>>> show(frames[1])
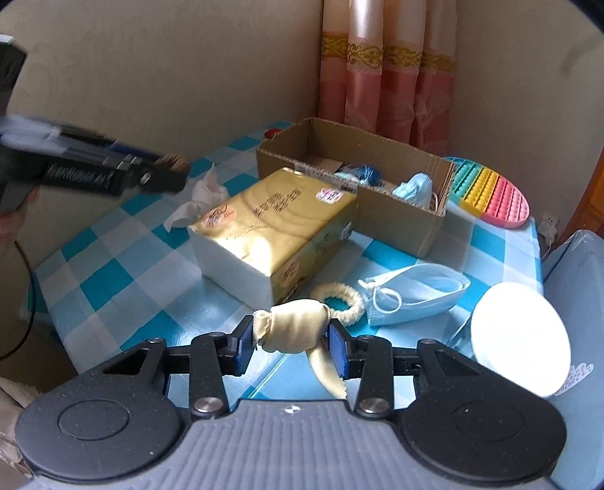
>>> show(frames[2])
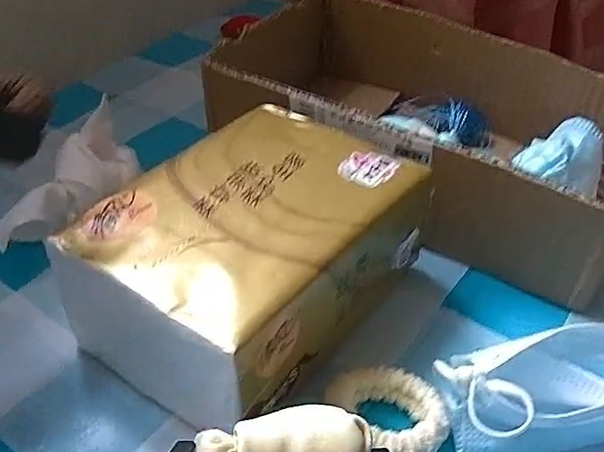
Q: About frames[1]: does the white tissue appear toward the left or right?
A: Left.
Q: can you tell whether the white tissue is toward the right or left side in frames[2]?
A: Left.
